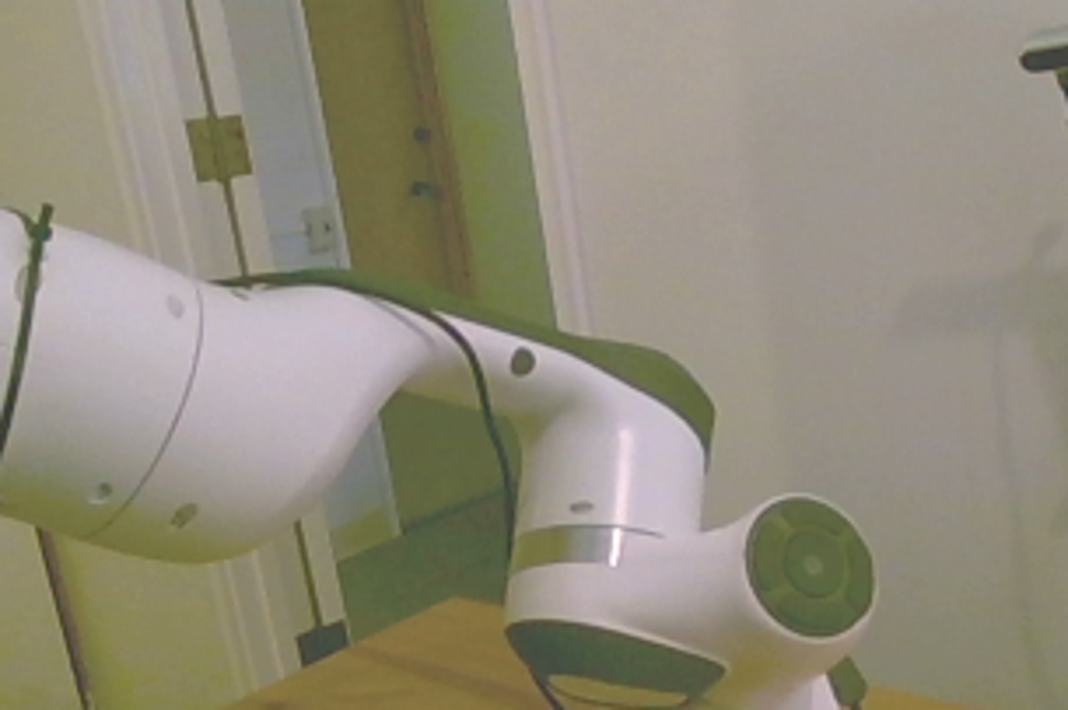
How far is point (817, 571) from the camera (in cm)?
63.8
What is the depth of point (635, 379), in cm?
68.9
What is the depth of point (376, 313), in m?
0.576
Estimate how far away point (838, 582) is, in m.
0.640
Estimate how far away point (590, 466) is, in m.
0.672
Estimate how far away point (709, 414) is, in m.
0.721
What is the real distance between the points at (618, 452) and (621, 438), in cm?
0.8
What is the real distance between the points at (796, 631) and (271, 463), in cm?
25.1
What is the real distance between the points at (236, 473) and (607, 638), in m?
0.211
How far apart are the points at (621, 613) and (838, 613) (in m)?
0.101
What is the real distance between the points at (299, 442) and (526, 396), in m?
0.171
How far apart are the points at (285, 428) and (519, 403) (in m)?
0.183
